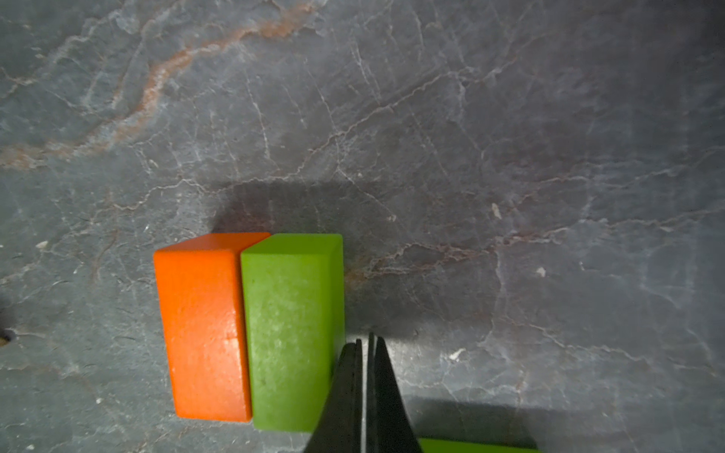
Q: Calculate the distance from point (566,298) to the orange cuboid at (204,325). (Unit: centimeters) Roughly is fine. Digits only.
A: 14
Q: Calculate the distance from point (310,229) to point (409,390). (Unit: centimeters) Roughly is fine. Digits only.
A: 8
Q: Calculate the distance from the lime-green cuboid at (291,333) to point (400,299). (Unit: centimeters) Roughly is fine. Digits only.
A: 5
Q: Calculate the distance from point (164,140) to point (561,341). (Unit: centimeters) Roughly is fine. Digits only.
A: 19
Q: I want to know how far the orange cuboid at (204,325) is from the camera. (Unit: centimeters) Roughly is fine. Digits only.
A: 9
